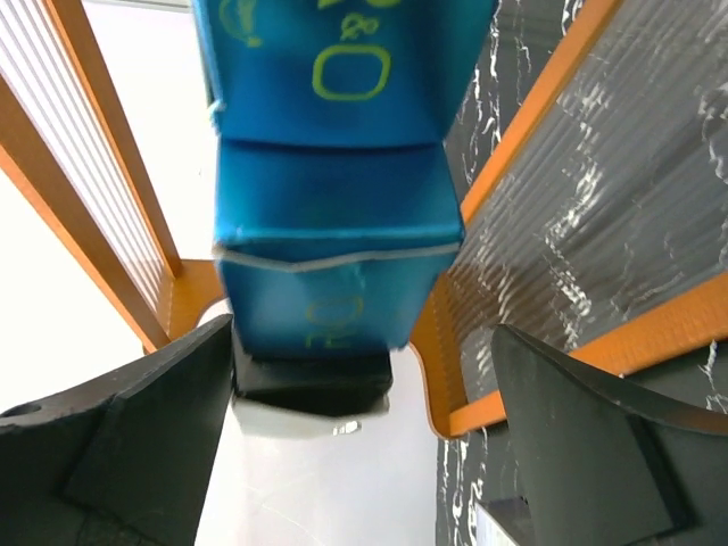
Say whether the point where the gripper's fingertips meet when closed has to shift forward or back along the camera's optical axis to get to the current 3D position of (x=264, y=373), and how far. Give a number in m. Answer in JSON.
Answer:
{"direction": "back", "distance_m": 0.044}

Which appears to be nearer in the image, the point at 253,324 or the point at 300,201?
the point at 300,201

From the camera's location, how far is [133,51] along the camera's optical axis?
19.51 inches

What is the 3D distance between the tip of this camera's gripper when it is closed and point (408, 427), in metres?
0.483

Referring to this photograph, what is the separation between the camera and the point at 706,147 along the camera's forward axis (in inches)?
7.70

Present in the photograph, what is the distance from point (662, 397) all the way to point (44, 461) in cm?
10.4

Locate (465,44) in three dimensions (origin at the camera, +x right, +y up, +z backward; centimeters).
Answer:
(1.4, 3.3, -6.2)

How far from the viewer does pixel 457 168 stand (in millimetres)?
464

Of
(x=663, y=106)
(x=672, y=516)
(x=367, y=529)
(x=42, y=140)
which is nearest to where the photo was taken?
(x=672, y=516)

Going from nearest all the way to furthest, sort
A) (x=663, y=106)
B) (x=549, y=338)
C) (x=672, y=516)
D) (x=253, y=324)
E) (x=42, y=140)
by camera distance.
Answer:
(x=672, y=516)
(x=253, y=324)
(x=42, y=140)
(x=663, y=106)
(x=549, y=338)

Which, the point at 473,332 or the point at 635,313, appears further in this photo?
the point at 473,332

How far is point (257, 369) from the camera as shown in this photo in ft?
0.347

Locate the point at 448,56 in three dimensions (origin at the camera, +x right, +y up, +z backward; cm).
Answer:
(1.1, 3.2, -6.3)

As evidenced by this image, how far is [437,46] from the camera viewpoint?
61mm

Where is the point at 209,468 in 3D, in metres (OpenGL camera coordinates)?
(-0.044, -0.052, -0.122)

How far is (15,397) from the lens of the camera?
49.2 centimetres

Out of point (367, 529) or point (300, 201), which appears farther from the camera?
point (367, 529)

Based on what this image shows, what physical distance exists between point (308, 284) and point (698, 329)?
0.173 metres

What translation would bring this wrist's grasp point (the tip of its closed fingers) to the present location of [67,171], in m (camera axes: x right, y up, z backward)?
(-0.145, 0.071, -0.066)

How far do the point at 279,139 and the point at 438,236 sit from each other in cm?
3.0

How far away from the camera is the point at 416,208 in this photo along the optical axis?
73 millimetres

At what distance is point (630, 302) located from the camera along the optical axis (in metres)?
0.239

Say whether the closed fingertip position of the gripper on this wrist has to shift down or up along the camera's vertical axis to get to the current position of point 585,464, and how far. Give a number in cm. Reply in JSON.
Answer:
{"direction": "down", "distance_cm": 1.7}

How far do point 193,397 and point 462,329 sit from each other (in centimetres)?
37.0

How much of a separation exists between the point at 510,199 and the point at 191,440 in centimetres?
31.4

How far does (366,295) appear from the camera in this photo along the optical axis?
0.082m

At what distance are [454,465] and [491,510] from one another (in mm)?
156
